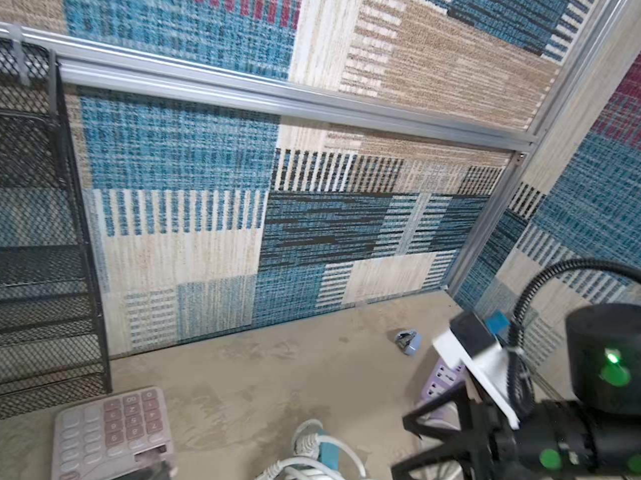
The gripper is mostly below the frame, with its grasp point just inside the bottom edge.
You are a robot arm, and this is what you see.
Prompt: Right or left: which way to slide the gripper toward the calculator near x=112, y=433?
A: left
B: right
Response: A: left

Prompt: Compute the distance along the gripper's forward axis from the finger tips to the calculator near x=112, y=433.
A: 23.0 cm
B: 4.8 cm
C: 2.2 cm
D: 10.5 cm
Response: A: 23.0 cm

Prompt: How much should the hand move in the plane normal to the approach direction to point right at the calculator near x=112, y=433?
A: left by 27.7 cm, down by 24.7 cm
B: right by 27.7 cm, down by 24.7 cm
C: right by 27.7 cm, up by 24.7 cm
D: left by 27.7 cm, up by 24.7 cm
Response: A: left by 27.7 cm, down by 24.7 cm

